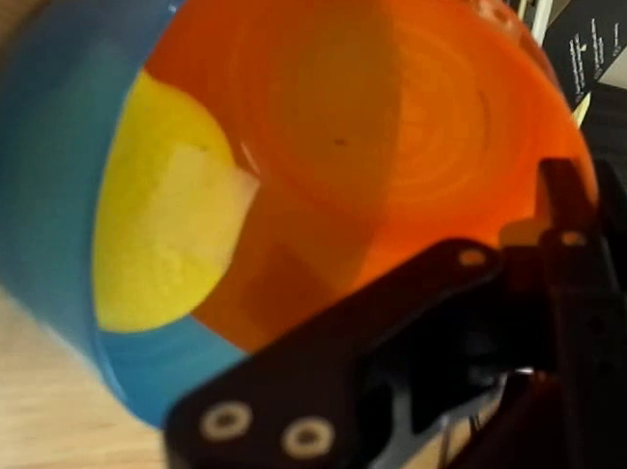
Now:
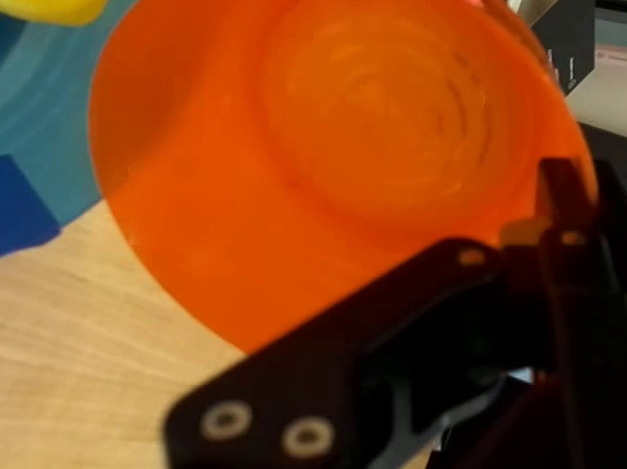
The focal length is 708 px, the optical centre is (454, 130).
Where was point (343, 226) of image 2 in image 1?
hidden
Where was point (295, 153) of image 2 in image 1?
hidden
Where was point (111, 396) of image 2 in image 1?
out of view
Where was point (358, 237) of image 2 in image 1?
hidden
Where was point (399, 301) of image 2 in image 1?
on the gripper
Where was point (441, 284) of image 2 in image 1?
on the gripper
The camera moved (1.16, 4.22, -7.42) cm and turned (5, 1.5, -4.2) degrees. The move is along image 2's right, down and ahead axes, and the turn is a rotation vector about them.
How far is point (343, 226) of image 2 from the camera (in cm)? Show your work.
Same point in image 1: hidden, so can't triangulate
Estimated depth ≈ 20.3 cm
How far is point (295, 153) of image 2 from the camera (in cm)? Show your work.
Same point in image 1: hidden, so can't triangulate
Estimated depth ≈ 19.6 cm
